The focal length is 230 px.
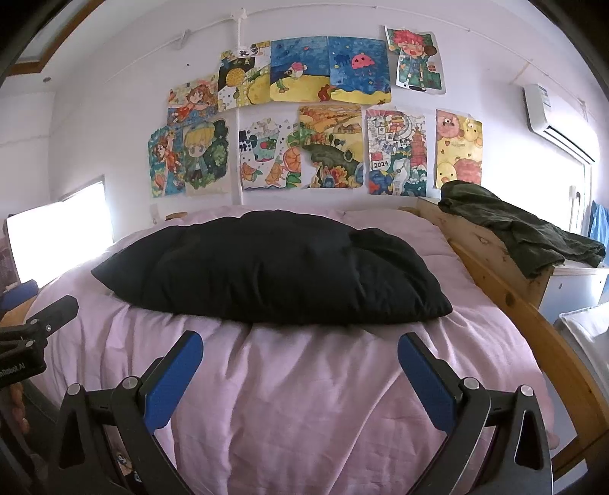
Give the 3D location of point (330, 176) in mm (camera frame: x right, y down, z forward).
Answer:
(119, -359, 895)

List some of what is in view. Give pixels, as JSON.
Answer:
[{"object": "dark green garment", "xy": [521, 228]}, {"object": "air conditioner", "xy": [559, 122]}]

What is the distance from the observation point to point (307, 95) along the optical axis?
0.757m

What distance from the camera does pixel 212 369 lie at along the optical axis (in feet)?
0.723

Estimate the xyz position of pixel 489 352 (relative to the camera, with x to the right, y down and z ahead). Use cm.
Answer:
(21.1, 9.7, 18.5)

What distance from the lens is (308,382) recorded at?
20.5 centimetres

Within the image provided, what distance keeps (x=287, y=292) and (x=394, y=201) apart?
815 millimetres

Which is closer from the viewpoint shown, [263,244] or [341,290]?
[341,290]

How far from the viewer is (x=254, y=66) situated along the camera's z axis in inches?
28.03

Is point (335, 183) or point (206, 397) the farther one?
point (335, 183)

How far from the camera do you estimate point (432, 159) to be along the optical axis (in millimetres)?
794

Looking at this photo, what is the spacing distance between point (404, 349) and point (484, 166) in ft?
3.692

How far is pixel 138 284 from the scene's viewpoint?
0.894 ft

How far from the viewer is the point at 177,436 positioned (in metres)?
0.150

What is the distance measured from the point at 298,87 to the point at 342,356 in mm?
961

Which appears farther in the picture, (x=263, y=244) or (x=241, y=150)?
(x=241, y=150)

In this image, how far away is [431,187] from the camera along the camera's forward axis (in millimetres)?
842

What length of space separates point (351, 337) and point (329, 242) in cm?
12.8
